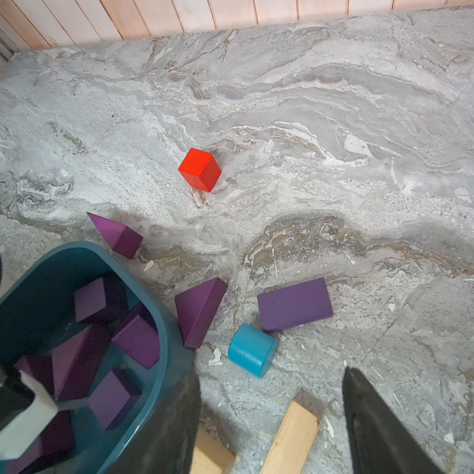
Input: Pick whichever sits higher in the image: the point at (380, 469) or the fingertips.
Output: the fingertips
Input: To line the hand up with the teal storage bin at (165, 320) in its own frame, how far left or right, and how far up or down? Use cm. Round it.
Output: left: 8 centimetres, down: 5 centimetres
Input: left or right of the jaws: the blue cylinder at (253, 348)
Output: left
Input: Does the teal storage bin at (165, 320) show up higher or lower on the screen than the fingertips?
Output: higher
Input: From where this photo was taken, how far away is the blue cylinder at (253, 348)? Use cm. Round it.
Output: 20 centimetres
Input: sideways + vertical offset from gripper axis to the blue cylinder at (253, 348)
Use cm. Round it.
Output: left: 2 centimetres, down: 8 centimetres
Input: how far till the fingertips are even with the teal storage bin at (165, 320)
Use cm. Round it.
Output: 8 centimetres
